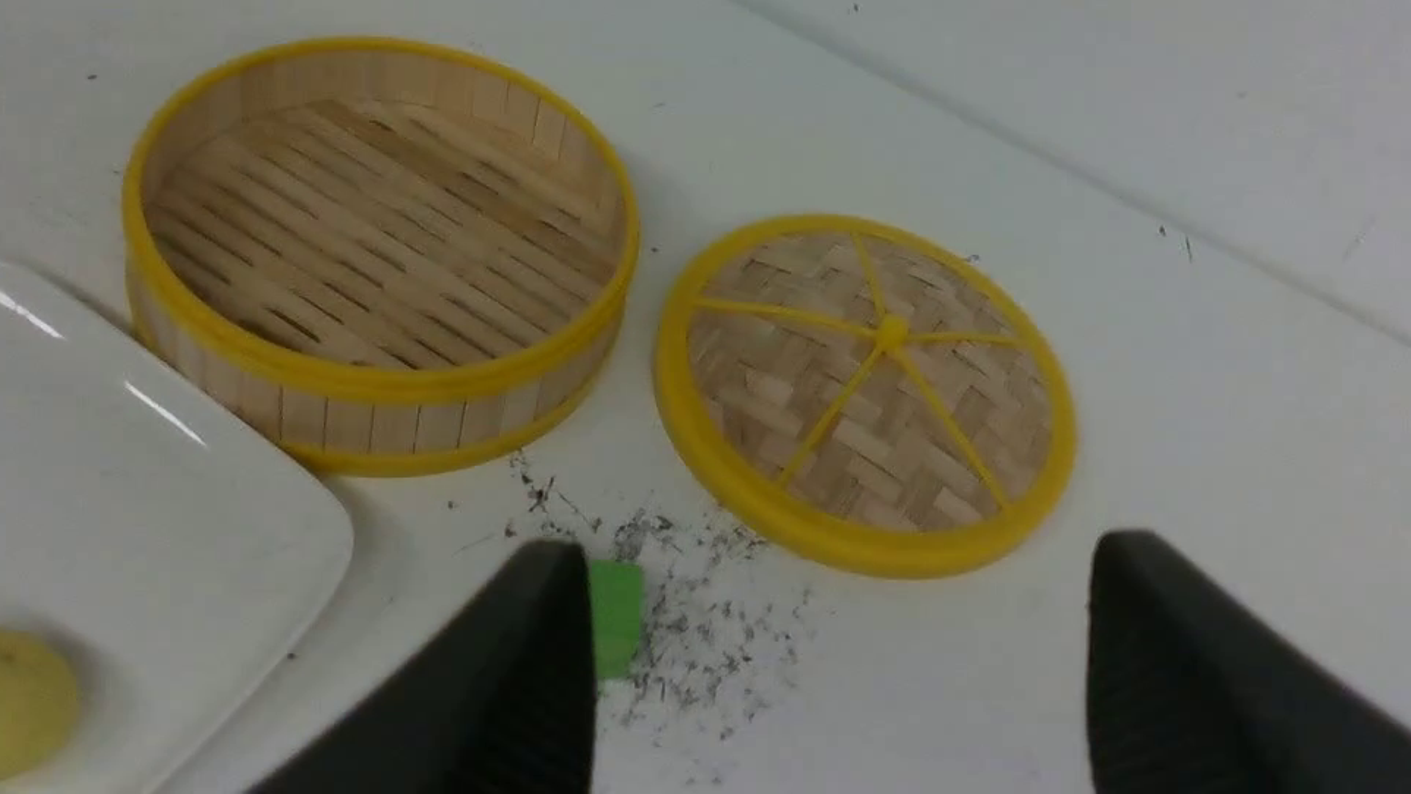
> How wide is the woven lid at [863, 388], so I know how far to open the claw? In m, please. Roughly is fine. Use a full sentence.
The width across the woven lid at [863, 388] works out to 0.21 metres.
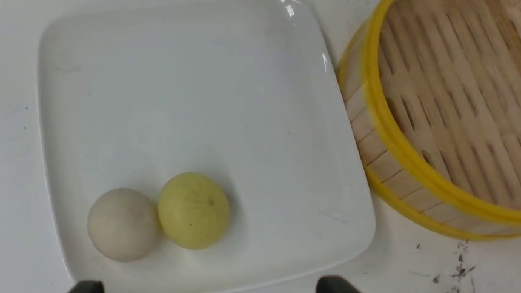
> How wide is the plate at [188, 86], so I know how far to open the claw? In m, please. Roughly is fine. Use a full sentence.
The width across the plate at [188, 86] works out to 0.24 metres.
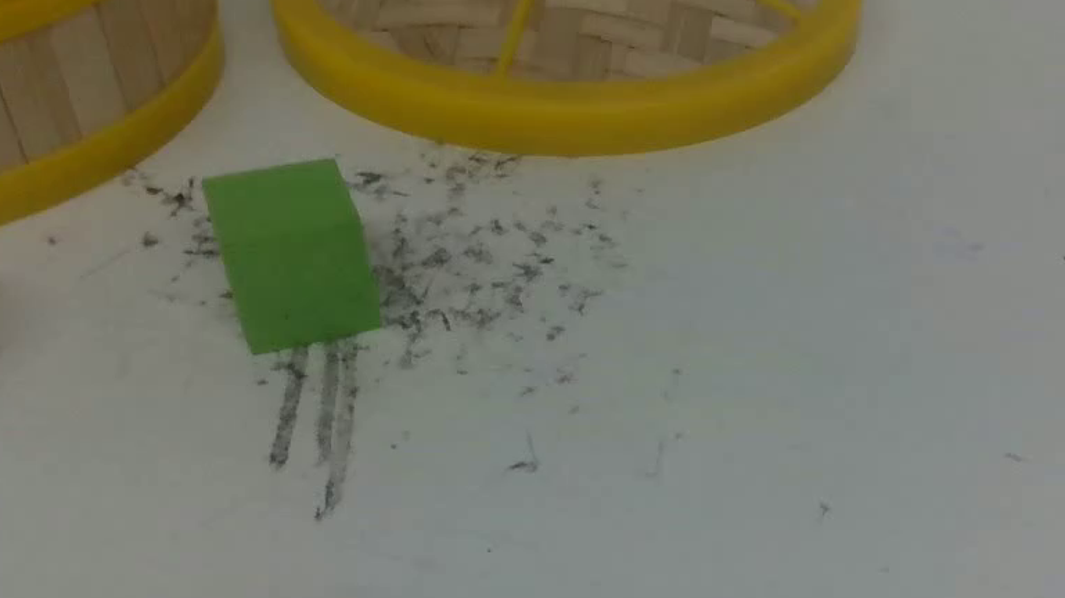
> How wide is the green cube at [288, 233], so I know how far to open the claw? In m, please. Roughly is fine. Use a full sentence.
The width across the green cube at [288, 233] works out to 0.03 metres.
